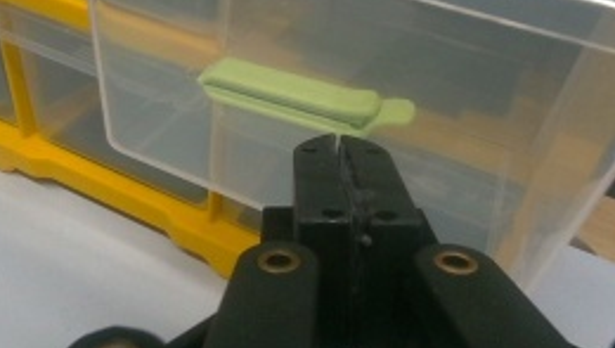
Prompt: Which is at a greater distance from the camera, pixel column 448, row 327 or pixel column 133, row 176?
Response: pixel column 133, row 176

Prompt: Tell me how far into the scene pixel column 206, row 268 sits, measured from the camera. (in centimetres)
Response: around 26.3 centimetres

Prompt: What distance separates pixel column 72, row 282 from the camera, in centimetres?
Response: around 24.5 centimetres

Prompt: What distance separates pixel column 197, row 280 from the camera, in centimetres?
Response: around 25.8 centimetres

